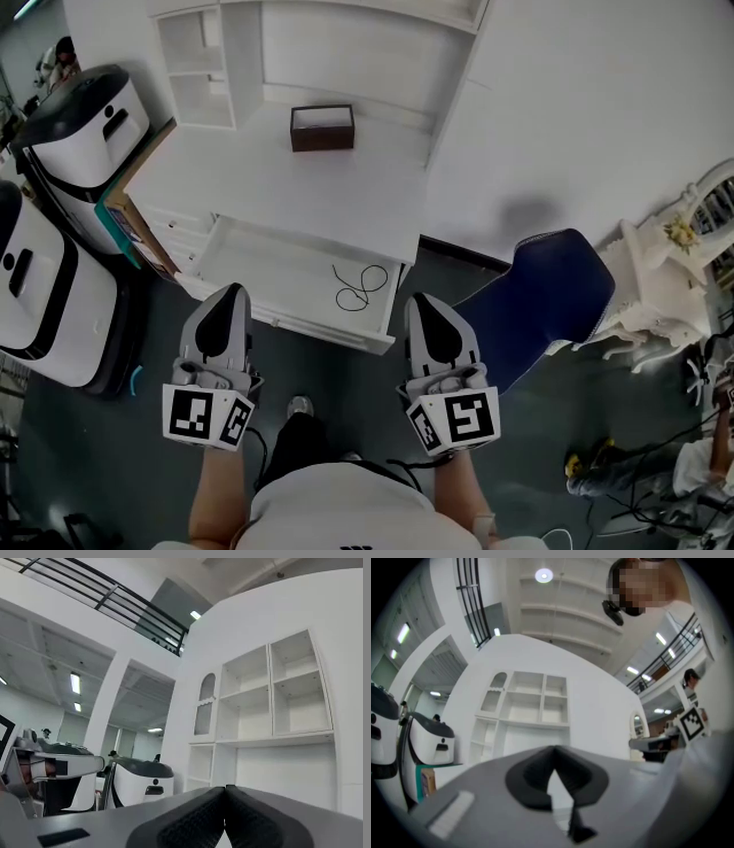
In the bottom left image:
how about the spot at pixel (255, 653), is it farther than 0.5 metres from the camera
True or false?
Answer: True
In this picture, how far from the camera is the spot at pixel (238, 603)?
Answer: 1.80 metres
What's the depth of the spot at pixel (99, 655) in this frame?
Answer: 2.57 metres
Where along the depth axis is the spot at pixel (133, 628), counting from the camera?
Answer: 2.51 metres
closer one? the spot at pixel (281, 689) / the spot at pixel (288, 620)
Answer: The spot at pixel (281, 689)
How far away from the viewer does the spot at pixel (127, 631) sit?
Answer: 2.18 metres
